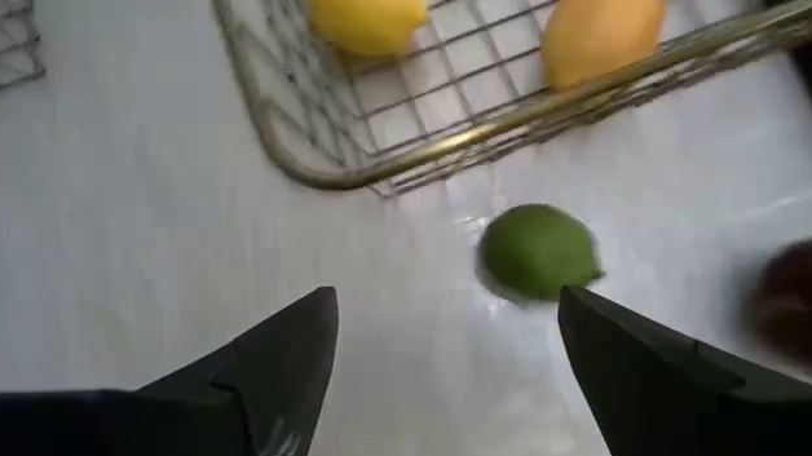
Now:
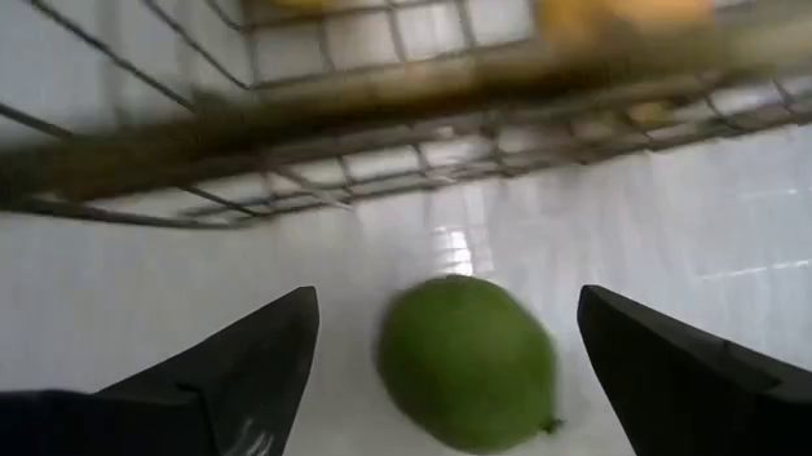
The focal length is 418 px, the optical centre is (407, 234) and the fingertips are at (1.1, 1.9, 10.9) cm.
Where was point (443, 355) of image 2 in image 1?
[527, 246]
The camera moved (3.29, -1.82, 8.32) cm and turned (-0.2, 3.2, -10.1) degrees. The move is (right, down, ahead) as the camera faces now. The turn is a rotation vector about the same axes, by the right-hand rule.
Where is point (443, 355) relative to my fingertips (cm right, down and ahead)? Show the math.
In image 1: (527, 246)
Lens distortion: small
With the camera's turn undone = (527, 246) rotated by (0.2, -3.2, 10.1) degrees = (498, 263)
Parallax in y = 263 - 355 = -92 px
Pixels from centre = 263 - 234 = 29 px
Depth = (focal length * move down - pixels from centre * move ahead) / parallax = (418 * (-1.82) - 29 * 8.32) / (-92) = (-760.76 - 241.28) / (-92) = -1002.04 / (-92) = 10.9 cm
Right of the camera = (x - centre x) * depth / focal length = (443 - 407) * 10.9 / 418 = 0.9 cm
Down from the camera = (y - centre y) * depth / focal length = (355 - 234) * 10.9 / 418 = 3.2 cm
From the fingertips = (right, down, depth) - fingertips = (0.9, 3.2, 10.9) - (1.1, 1.9, 10.9) = (-0.2, 1.3, 0.0) cm
Between the fingers? maybe
